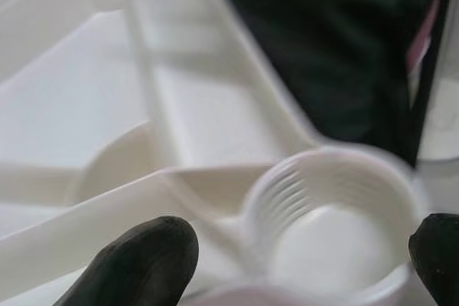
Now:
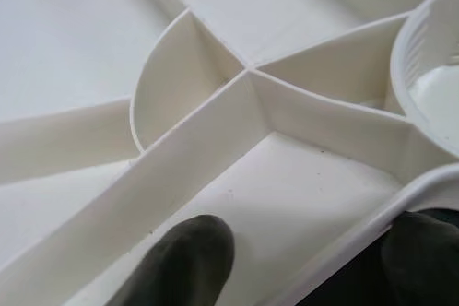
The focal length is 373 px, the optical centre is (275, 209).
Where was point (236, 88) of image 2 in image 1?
[146, 178]
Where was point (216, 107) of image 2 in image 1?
[128, 189]
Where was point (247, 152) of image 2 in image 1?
hidden
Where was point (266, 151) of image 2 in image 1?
hidden
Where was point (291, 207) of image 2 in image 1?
hidden
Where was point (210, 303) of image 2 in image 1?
on the gripper
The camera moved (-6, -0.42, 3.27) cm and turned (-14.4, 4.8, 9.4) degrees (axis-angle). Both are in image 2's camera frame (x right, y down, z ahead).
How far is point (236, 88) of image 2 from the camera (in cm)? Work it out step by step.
In image 1: (146, 178)
Lens distortion: small
Without the rotation = (146, 178) rotated by (14.4, -4.8, -9.4) degrees = (91, 104)
Shift in x = 91 - 236 = -145 px
Pixels from centre = 91 - 275 = -184 px
Depth = (focal length * move right - pixels from centre * move ahead) / shift = (373 * (-6) - (-184) * 3.27) / (-145) = (-2238 - (-601.68)) / (-145) = -1636.32 / (-145) = 11.3 cm
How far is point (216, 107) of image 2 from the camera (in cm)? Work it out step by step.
In image 1: (128, 189)
Lens distortion: small
Without the rotation = (128, 189) rotated by (14.4, -4.8, -9.4) degrees = (74, 119)
Shift in x = 74 - 216 = -142 px
Pixels from centre = 74 - 275 = -201 px
Depth = (focal length * move right - pixels from centre * move ahead) / shift = (373 * (-6) - (-201) * 3.27) / (-142) = (-2238 - (-657.27)) / (-142) = -1580.73 / (-142) = 11.1 cm
